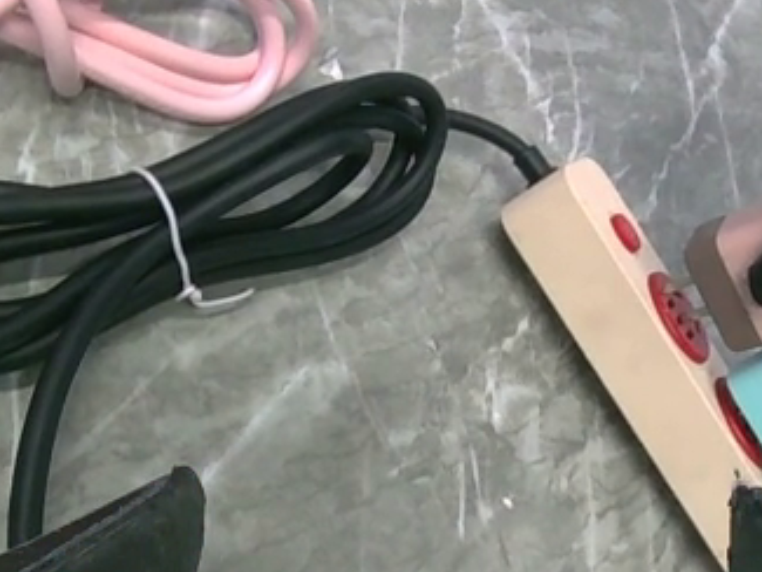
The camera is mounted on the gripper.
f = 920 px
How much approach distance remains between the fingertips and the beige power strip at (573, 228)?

0.155 m.

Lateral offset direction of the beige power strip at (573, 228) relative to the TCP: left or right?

Right.

